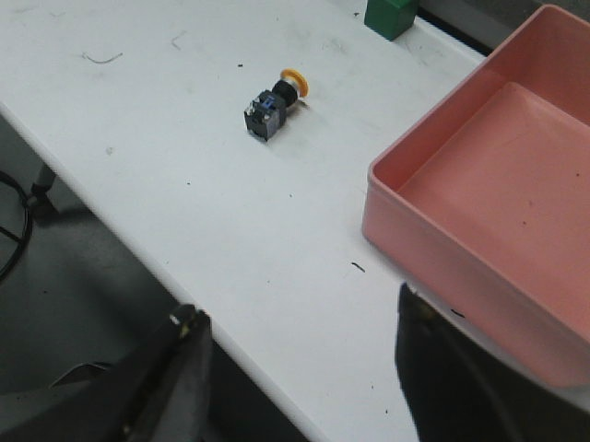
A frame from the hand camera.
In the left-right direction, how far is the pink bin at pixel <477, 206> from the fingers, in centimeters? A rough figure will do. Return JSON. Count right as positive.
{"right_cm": 18}
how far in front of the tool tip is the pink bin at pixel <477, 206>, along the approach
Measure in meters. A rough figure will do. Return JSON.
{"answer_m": 0.34}
